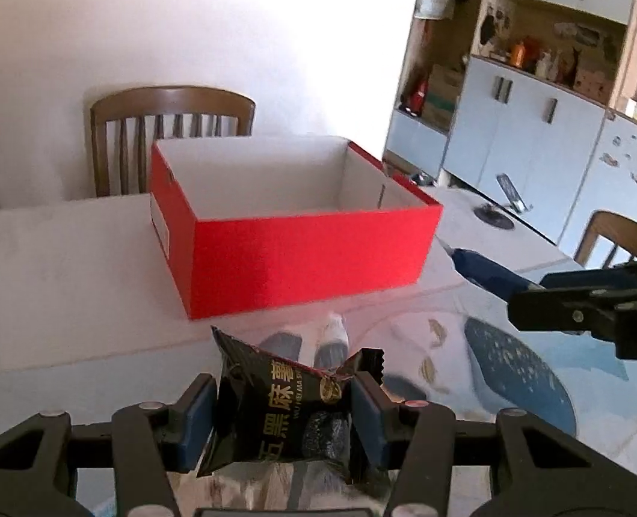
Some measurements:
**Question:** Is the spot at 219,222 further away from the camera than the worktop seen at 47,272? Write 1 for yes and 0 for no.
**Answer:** 0

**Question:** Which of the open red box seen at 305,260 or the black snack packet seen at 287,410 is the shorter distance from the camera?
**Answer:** the black snack packet

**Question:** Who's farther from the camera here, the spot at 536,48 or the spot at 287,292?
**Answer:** the spot at 536,48

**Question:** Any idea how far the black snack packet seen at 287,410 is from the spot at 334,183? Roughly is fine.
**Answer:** roughly 22 inches

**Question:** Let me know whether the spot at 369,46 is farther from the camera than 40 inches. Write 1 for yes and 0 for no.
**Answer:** 1

